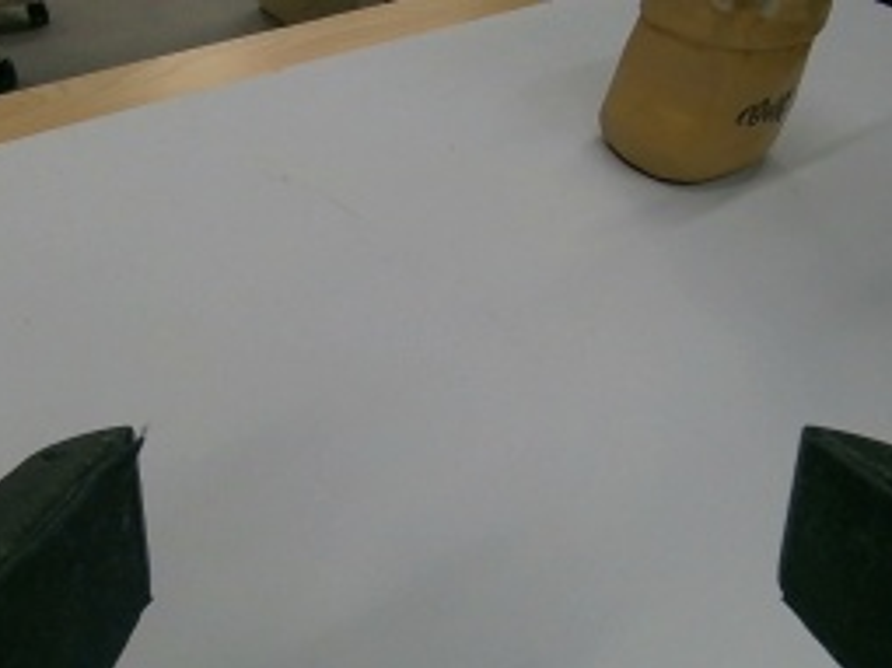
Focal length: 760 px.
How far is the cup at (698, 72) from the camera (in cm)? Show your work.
Real size ≈ 7.3 cm
Endpoints: (628, 44), (787, 107)
Apparent size = √((787 − 628)² + (107 − 44)²) = 171 px
Depth = focal length × real size / apparent size = 760 × 7.3 / 171 = 32.4 cm
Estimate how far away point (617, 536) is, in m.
0.216
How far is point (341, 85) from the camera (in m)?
0.398
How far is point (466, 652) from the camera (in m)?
0.192
